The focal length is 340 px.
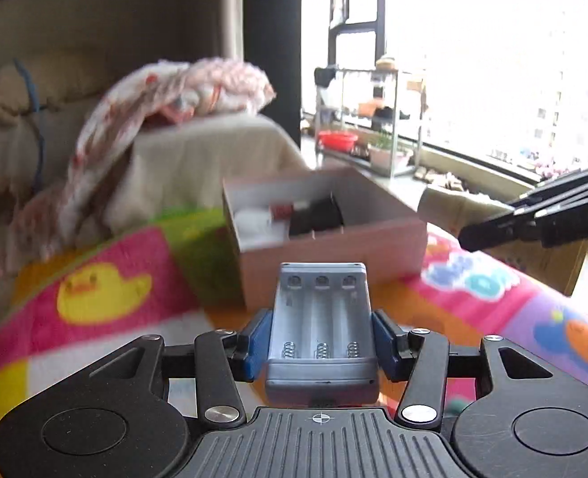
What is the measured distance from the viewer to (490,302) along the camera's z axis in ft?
0.98

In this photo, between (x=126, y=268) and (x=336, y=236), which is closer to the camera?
(x=336, y=236)

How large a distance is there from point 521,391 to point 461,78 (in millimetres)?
2595

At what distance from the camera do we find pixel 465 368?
84mm

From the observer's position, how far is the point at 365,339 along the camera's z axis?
12.7cm

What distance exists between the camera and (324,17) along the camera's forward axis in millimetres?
2744

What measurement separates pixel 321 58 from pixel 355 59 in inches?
18.17

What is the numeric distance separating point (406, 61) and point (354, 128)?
0.96 m

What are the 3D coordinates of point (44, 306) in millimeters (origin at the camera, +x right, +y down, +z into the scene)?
(-286, 76, 298)

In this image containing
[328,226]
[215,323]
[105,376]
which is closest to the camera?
[105,376]

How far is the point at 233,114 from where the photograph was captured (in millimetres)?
557

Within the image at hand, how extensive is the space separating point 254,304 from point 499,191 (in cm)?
198.8

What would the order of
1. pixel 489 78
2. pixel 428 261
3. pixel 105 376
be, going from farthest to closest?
pixel 489 78 → pixel 428 261 → pixel 105 376

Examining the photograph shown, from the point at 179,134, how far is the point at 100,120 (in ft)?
0.54

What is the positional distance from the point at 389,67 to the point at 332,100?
2.759 feet

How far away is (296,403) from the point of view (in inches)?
4.51

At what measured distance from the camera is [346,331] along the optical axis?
0.434ft

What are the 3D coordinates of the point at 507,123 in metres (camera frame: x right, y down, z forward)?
(1.464, -0.804, 1.885)

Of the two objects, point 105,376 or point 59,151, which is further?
point 59,151

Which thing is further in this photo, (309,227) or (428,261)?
(309,227)

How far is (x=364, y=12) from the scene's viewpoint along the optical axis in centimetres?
232.7

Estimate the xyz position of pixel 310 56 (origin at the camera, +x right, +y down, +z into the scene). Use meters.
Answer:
(0.144, -1.889, 3.117)

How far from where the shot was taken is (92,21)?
831 millimetres
